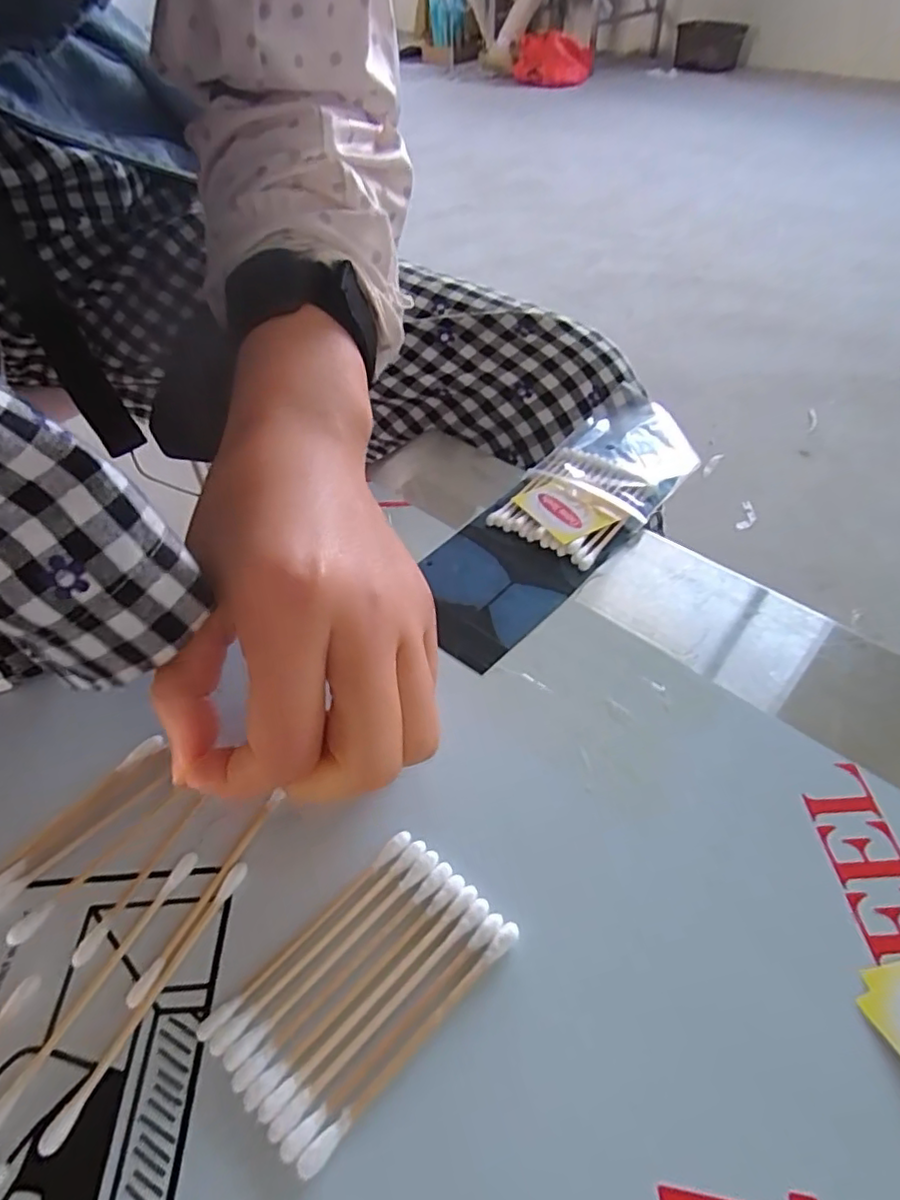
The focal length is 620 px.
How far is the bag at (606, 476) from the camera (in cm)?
31.7
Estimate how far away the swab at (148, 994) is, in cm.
16.5
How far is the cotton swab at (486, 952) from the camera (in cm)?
15.6
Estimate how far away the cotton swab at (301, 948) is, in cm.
17.4
